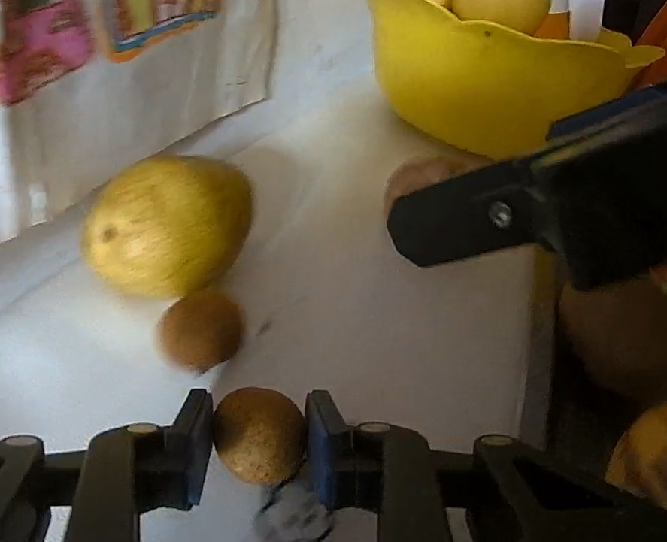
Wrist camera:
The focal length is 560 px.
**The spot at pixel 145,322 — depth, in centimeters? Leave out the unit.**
19.6

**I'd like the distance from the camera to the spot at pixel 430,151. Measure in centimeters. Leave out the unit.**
34.9

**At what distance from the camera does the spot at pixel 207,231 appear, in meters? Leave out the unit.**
0.187

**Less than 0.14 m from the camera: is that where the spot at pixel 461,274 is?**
no

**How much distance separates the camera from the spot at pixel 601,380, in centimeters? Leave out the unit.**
19.4

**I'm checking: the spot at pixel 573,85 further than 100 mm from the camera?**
yes

